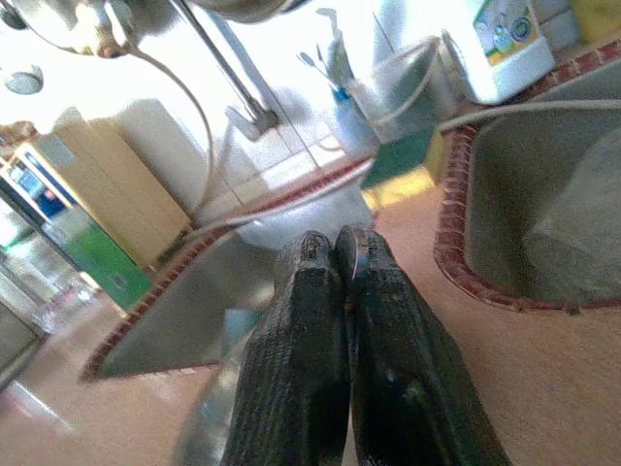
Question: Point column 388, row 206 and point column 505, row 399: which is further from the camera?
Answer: point column 388, row 206

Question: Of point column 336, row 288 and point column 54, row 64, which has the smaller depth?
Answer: point column 336, row 288

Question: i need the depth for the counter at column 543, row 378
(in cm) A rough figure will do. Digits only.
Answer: 15

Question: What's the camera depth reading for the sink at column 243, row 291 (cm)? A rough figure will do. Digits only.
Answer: 69

